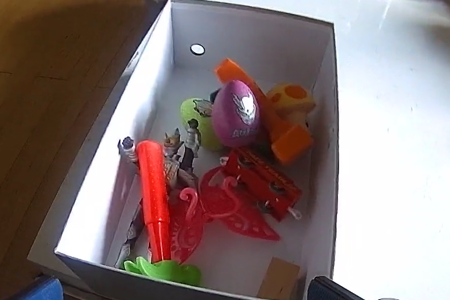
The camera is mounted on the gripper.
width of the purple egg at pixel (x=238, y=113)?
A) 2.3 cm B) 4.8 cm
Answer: B) 4.8 cm
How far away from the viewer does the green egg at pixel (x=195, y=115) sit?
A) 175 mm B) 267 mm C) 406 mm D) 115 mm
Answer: C) 406 mm
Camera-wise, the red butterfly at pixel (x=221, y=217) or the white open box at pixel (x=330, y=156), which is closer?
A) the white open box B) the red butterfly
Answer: A) the white open box
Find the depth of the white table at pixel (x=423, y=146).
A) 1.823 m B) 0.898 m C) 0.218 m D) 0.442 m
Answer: D) 0.442 m
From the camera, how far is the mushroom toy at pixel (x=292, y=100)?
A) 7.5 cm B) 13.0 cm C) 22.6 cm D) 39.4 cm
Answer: D) 39.4 cm
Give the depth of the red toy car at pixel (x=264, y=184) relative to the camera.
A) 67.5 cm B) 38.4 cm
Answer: B) 38.4 cm
